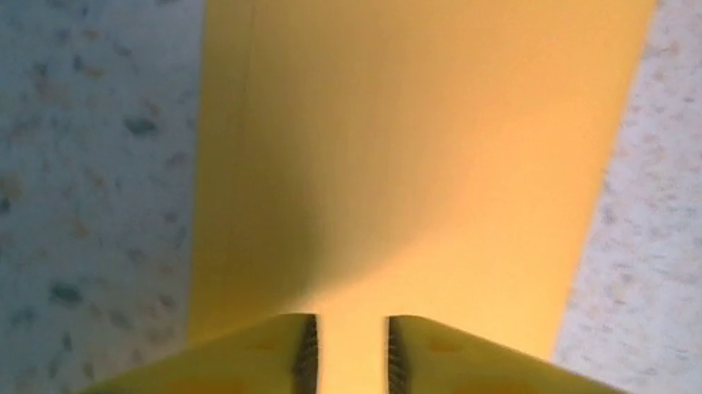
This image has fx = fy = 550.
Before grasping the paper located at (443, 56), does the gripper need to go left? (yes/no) no
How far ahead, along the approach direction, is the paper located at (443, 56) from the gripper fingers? approx. 2.6 cm
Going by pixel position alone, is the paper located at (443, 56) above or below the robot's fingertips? above
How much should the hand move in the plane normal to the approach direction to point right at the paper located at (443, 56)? right: 1.6 cm and up: 4.2 cm
